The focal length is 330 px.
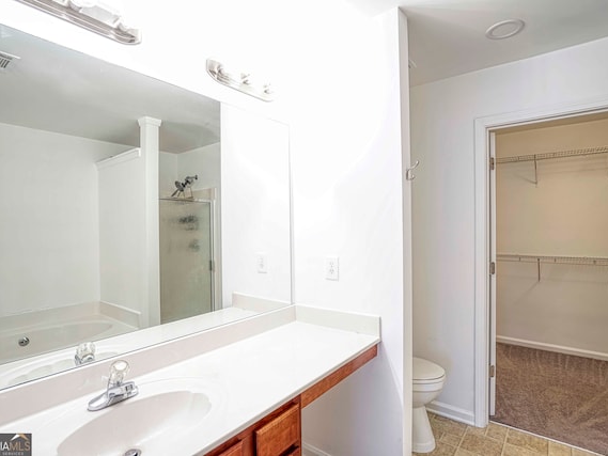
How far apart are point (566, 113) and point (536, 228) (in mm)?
1917

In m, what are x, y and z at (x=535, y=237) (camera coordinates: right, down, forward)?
(2.44, 0.10, 3.45)

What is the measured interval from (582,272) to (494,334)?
5.74 ft

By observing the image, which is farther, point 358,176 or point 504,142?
point 504,142

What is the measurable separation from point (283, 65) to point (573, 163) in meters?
3.09

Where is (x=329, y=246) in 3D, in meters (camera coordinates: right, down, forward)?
(0.14, 0.10, 1.80)

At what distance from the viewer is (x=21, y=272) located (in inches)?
42.3

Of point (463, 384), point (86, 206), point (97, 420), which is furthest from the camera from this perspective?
point (463, 384)

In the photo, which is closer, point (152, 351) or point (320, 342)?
point (152, 351)

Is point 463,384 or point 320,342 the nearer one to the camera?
point 320,342

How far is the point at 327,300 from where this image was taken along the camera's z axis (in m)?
1.81

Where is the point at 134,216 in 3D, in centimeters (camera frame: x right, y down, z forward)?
(-69, -5, 134)

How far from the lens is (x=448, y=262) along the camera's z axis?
2.29 metres

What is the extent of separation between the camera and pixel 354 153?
1.69 m

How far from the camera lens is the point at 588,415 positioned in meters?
2.23

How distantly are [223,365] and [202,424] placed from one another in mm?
408

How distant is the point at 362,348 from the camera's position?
148 cm

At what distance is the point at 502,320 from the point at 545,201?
137cm

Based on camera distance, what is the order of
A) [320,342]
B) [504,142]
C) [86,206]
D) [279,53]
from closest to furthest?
[86,206] → [320,342] → [279,53] → [504,142]

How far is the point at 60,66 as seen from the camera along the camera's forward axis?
1152 mm

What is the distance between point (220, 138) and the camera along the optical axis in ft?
5.50

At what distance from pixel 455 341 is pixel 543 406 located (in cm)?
84

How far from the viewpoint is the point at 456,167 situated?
7.40 ft
